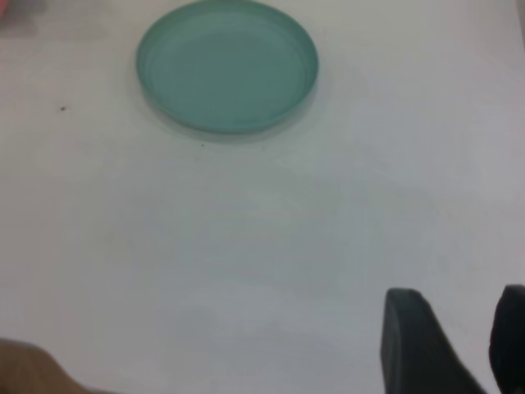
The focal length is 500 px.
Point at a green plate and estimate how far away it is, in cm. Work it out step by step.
Position in the image: (226, 66)
Opposite edges: (137, 66), (317, 66)
Size in pixels = 317 − 137 = 180 px
True size ≈ 20.4 cm
Distance = focal length × true size ÷ size in pixels = 500 × 20.4 ÷ 180 = 56.7 cm
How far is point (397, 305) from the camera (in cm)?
11.4
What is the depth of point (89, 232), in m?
0.469
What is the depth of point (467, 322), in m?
0.441
